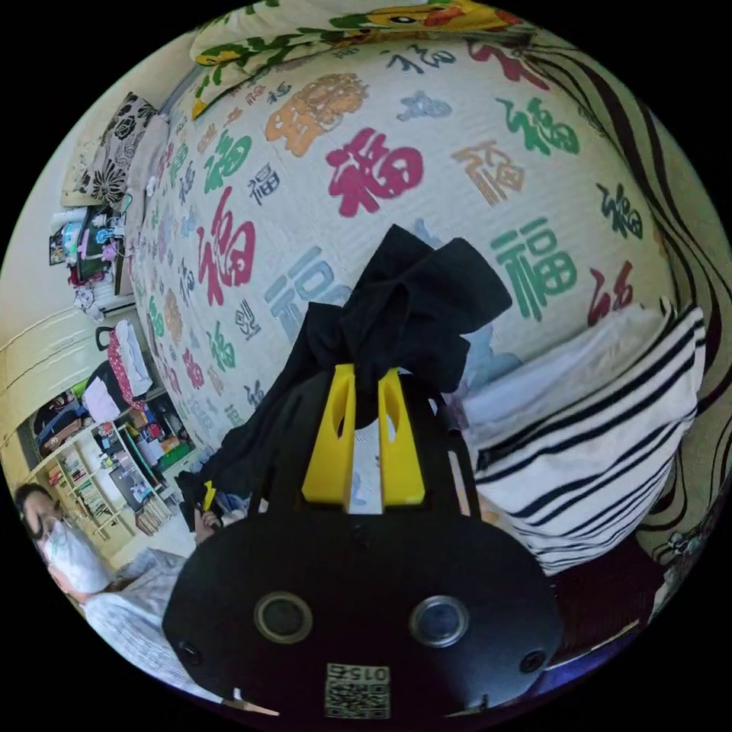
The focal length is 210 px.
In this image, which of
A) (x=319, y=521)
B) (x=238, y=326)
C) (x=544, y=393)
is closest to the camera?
(x=319, y=521)

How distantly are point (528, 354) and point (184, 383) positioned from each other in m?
0.832

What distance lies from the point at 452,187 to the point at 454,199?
1.3 cm

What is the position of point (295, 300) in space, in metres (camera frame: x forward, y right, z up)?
(0.260, -0.095, 0.092)

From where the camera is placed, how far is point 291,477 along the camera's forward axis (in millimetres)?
63

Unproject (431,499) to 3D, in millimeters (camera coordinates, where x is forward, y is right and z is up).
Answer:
(58, 19, -39)

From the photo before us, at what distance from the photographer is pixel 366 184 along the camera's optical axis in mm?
180

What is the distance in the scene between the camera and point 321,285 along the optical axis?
0.241m

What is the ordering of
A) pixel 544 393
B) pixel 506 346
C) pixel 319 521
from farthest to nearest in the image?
pixel 506 346
pixel 544 393
pixel 319 521

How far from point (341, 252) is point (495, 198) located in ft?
0.565

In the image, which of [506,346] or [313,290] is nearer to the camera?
[506,346]

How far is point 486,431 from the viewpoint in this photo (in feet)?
0.551

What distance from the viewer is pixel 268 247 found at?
24.7 cm

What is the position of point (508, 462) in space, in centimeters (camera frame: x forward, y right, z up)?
(12.1, 9.6, -6.2)

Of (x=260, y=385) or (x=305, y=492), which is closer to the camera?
(x=305, y=492)

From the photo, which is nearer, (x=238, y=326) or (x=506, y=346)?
(x=506, y=346)

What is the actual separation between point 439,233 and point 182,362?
27.26 inches

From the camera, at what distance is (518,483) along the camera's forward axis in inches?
4.57

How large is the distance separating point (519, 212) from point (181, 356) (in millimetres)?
767

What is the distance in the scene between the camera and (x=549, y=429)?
11.0 cm

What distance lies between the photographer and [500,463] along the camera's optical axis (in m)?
0.124

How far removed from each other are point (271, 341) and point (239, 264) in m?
0.134

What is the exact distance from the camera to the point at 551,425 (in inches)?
4.33
